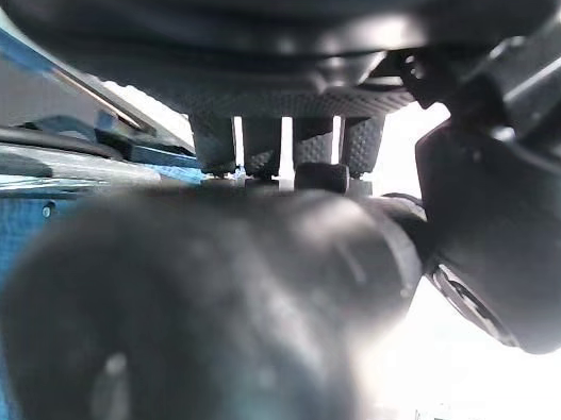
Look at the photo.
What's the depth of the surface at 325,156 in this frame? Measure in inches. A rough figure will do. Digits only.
5

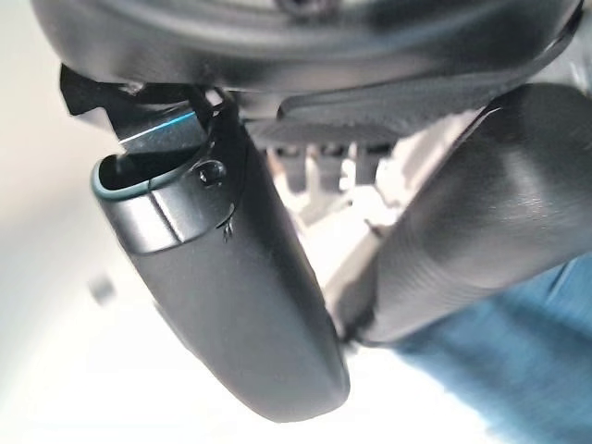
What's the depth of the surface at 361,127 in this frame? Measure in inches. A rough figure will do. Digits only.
3

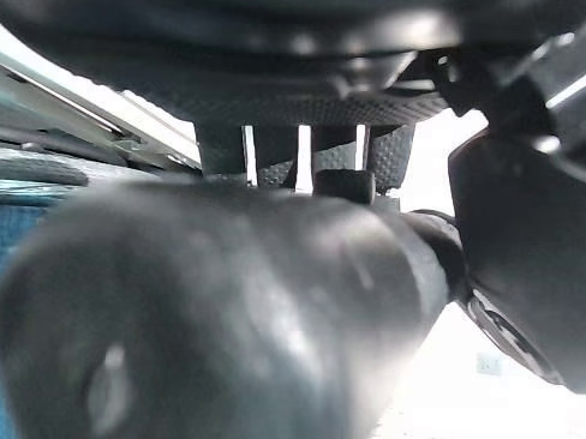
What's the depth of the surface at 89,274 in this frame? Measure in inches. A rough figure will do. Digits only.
2

